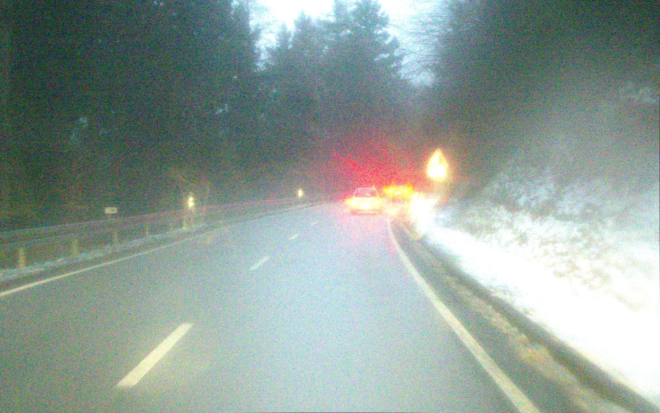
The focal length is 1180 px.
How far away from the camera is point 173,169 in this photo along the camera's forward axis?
47.8 meters

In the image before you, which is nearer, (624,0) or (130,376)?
(130,376)

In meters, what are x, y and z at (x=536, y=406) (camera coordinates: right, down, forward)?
(1.44, 1.40, 8.13)

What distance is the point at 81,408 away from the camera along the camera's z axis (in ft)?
26.2

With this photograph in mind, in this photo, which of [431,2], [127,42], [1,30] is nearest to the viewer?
[1,30]

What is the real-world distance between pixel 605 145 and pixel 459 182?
2390 centimetres

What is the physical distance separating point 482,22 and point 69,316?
111 feet

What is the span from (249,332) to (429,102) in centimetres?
3406

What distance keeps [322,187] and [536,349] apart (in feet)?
226

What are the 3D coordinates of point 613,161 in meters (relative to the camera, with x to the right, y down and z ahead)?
(5.02, -0.71, 20.70)

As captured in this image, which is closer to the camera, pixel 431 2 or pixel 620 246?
pixel 620 246

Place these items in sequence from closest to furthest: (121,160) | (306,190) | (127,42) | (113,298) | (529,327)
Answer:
(529,327), (113,298), (121,160), (127,42), (306,190)

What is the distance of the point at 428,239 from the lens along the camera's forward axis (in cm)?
4546

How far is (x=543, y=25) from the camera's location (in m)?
34.1

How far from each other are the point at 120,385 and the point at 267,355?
1.84 metres

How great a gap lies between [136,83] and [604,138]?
26.3m

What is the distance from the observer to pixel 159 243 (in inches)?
1140

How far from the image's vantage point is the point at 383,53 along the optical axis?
45350mm

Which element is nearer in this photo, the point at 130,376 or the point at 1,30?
the point at 130,376

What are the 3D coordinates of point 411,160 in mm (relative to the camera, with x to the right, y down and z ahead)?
(3220, -1609, 45510)

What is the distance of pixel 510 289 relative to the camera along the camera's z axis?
16.0 m

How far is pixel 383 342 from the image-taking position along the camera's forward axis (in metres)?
11.3

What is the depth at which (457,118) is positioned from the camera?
45.2 m
